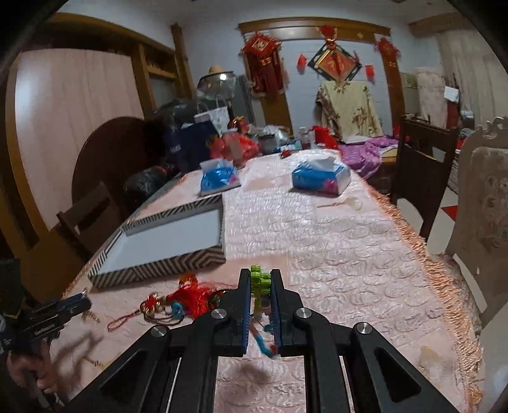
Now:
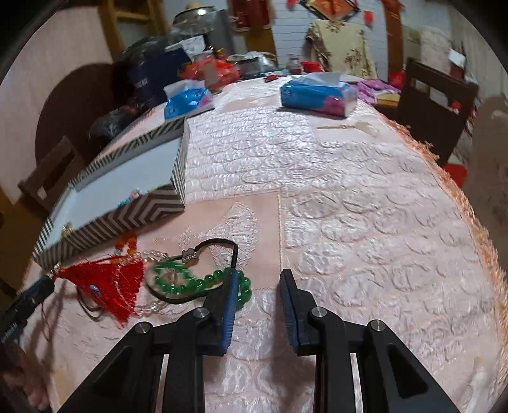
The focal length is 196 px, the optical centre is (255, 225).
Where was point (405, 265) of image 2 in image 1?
[360, 292]
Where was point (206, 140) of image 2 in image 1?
[238, 215]
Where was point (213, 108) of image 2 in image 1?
[240, 185]
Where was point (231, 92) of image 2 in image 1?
[253, 168]
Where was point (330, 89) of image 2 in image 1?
[327, 174]
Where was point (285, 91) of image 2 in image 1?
[295, 176]
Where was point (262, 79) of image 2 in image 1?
[278, 155]
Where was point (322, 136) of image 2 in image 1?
[319, 214]
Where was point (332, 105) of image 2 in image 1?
[329, 186]
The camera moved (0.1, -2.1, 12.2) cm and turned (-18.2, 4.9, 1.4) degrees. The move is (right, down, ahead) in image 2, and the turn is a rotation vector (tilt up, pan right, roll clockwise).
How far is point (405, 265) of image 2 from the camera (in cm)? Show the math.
Same point in image 1: (360, 292)
Lens distortion: too large to triangulate
Estimated depth ≈ 11.3 cm
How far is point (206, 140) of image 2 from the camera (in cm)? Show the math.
Same point in image 1: (238, 215)
Lens distortion: too large to triangulate
Estimated depth ≈ 29.7 cm
